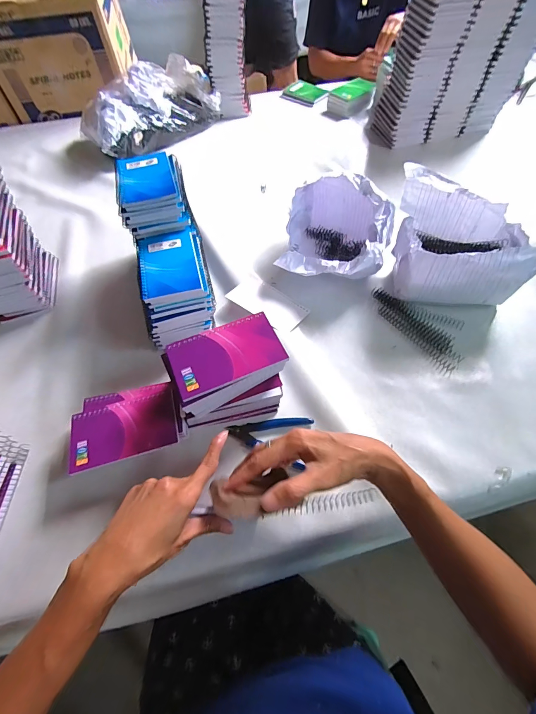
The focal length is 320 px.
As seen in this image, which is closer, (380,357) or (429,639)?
(380,357)

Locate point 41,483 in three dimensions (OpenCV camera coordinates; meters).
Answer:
(-0.298, 0.167, 0.426)

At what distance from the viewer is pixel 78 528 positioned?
0.395m

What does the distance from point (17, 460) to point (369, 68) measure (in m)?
1.491

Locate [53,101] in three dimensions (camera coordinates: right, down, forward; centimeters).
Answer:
(-66.2, -79.1, 100.0)

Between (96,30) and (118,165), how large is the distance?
29.30 inches

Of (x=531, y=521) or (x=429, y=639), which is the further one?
(x=531, y=521)

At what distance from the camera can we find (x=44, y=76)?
0.953m

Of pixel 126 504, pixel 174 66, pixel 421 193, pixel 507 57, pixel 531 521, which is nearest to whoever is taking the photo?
pixel 126 504

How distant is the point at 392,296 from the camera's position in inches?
22.51

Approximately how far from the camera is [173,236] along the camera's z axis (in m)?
0.517

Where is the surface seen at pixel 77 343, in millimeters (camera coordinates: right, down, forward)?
(-318, -22, 541)

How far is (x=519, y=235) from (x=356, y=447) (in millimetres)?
466

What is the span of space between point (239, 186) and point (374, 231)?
390 mm

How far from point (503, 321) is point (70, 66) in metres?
1.325

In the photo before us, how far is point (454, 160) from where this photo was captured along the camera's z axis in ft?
2.878

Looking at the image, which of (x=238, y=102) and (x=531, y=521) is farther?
(x=531, y=521)

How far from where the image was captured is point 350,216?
63.8 cm

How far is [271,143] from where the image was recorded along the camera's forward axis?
0.924 meters

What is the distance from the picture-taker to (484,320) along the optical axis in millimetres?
536

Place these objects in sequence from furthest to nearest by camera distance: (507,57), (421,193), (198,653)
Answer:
(507,57) → (421,193) → (198,653)

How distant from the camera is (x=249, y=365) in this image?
37.8 centimetres

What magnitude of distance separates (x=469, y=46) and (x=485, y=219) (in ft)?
1.634
